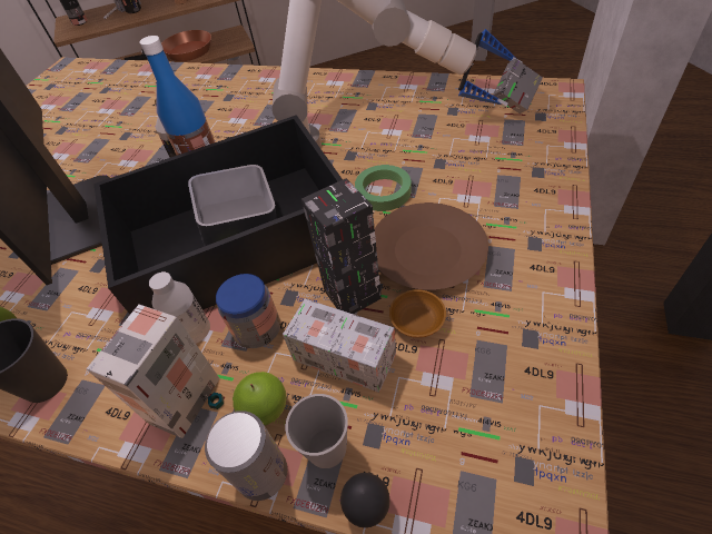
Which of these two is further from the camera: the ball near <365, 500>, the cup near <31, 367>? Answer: the cup
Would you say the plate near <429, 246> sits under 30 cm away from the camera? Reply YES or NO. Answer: NO
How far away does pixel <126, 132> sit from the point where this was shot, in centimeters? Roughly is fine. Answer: 114 cm
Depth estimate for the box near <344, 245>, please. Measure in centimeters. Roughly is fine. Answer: 62 cm
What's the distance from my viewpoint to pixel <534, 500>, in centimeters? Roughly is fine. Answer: 55 cm
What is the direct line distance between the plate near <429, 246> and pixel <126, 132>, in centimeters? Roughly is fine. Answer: 81 cm
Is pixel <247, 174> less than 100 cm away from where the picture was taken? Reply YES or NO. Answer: YES
